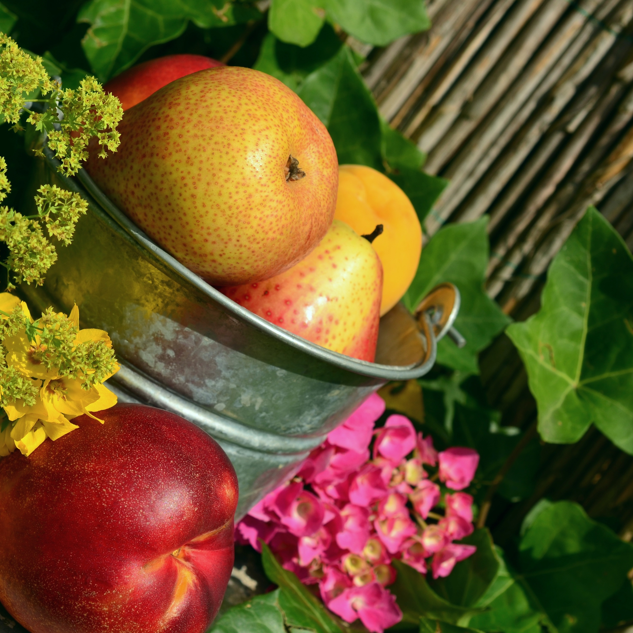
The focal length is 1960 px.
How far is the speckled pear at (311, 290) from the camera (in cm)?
59.3
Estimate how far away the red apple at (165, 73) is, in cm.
60.7
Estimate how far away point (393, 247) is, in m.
0.635
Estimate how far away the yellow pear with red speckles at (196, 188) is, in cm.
56.3
